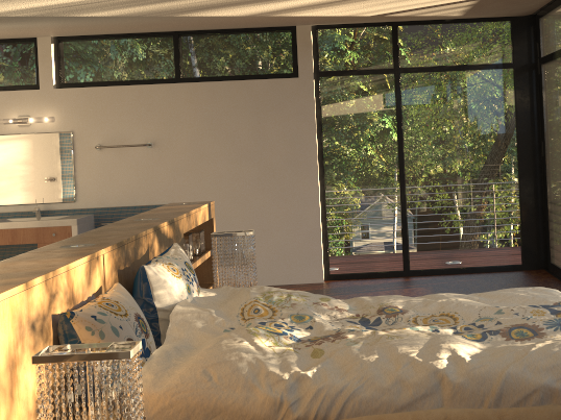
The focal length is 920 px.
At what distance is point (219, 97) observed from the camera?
8.87 metres

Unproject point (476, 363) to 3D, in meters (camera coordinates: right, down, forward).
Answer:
(0.66, 0.52, 3.08)

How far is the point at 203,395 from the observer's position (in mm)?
3064

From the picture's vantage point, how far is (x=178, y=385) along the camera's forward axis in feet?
10.1

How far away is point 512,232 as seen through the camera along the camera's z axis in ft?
29.0

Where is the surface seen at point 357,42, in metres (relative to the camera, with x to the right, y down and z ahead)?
(0.74, -1.63, 8.83)

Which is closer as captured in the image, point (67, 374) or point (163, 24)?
point (67, 374)

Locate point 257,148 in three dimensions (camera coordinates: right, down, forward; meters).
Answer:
(-0.22, -0.59, 8.88)

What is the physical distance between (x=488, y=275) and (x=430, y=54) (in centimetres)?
220

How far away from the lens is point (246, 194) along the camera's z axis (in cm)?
892

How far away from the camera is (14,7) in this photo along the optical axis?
398 cm

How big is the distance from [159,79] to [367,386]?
638 centimetres

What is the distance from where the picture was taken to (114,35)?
8975 mm

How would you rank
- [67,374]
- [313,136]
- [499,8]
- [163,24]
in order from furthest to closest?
[313,136]
[499,8]
[163,24]
[67,374]

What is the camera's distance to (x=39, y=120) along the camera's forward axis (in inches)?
350

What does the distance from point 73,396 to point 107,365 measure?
0.13 metres

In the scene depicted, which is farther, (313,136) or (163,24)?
(313,136)

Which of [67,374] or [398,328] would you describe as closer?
[67,374]

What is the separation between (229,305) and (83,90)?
540 cm

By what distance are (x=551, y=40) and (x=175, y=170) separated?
3717 millimetres

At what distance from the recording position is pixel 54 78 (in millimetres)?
9024

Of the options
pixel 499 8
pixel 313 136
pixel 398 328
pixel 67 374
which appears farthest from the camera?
pixel 313 136

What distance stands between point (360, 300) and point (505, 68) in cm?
511
